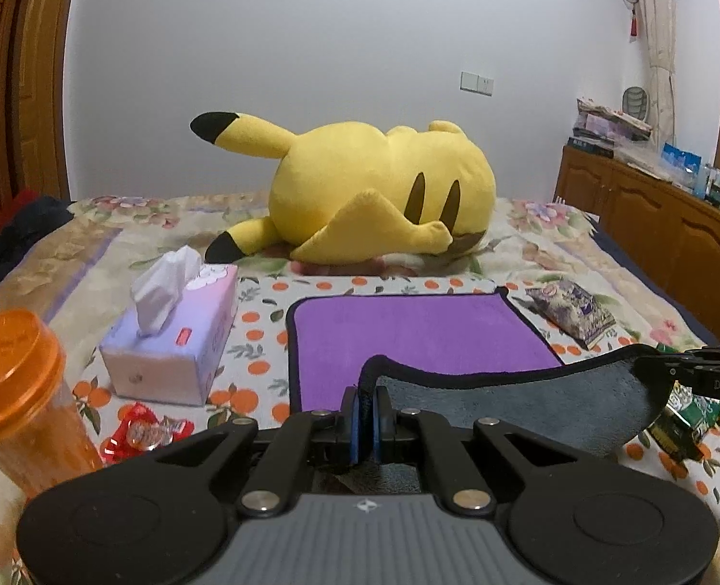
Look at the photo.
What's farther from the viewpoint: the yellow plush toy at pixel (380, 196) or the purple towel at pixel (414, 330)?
yellow plush toy
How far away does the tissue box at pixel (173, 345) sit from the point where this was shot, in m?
0.243
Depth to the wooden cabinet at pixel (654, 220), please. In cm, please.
108.2
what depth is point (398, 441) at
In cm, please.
9.6
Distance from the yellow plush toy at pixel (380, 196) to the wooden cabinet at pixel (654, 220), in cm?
135.8
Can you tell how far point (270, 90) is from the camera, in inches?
52.1
